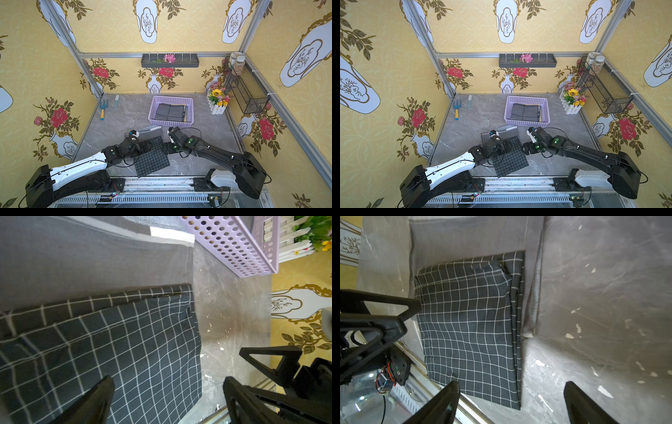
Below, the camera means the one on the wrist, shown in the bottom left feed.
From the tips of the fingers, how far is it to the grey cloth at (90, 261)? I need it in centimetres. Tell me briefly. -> The Euclidean distance from the gripper fingertips to the grey cloth at (90, 261) is 13 centimetres.
